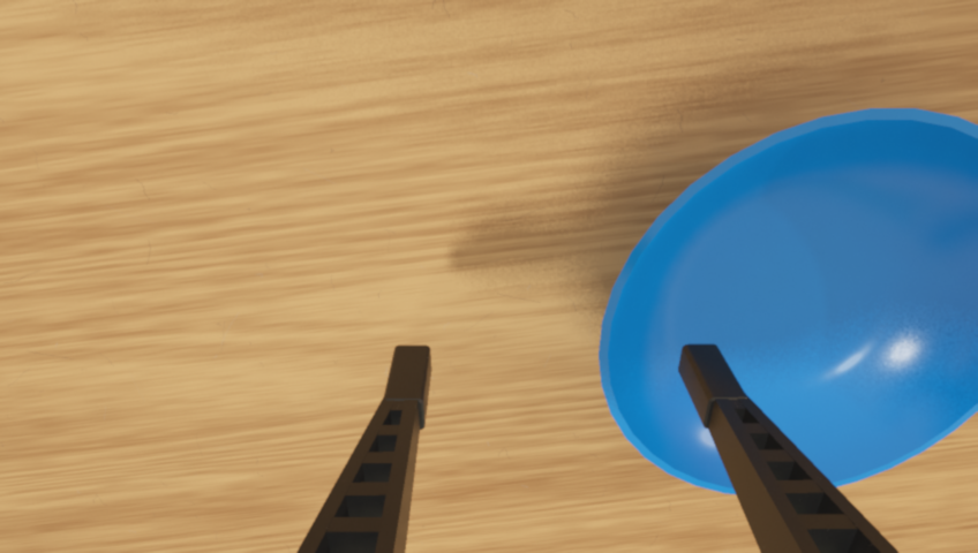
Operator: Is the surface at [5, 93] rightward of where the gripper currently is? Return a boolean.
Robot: False
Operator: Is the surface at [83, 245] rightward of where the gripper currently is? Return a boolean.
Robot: False
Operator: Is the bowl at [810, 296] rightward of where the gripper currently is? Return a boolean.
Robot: True
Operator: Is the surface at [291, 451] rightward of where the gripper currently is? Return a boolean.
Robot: False
